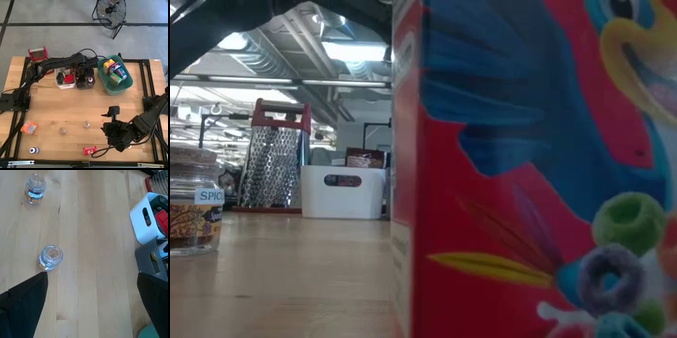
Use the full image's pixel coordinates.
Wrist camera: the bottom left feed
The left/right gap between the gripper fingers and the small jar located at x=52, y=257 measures 6.1 centimetres left.
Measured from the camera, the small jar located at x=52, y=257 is 27.3 centimetres away.
